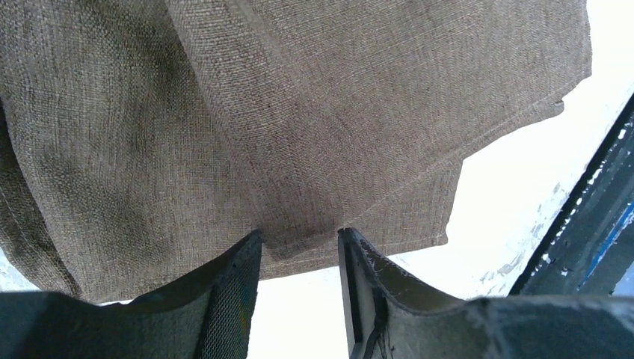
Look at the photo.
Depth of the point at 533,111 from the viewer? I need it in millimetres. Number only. 202
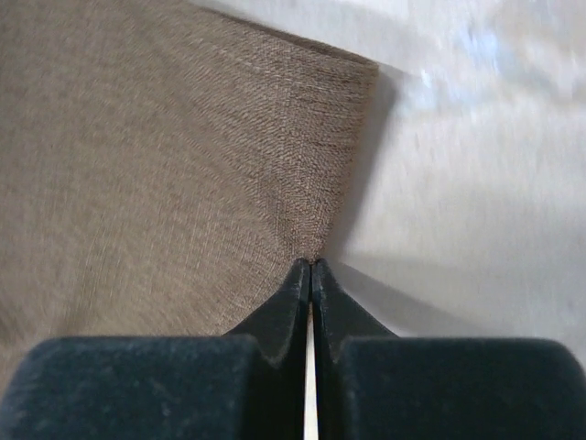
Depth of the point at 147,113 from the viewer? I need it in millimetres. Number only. 167
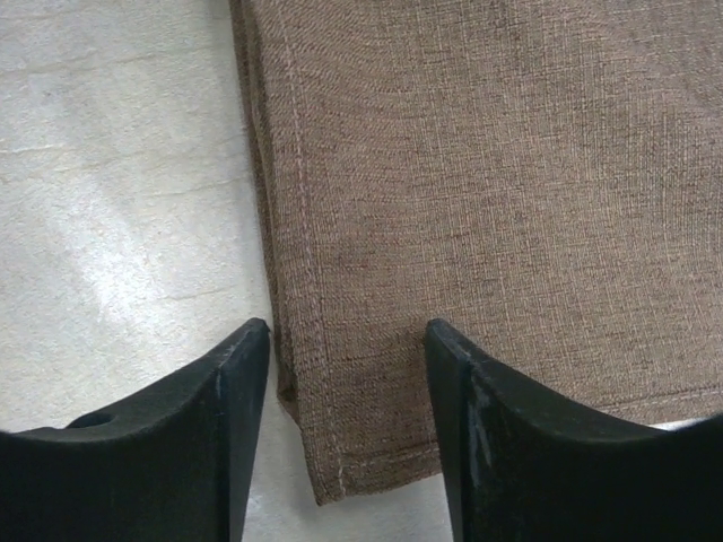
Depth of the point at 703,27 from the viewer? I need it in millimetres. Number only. 169
